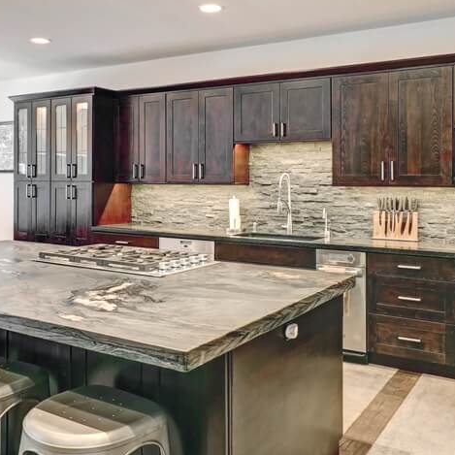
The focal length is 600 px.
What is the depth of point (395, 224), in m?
4.63
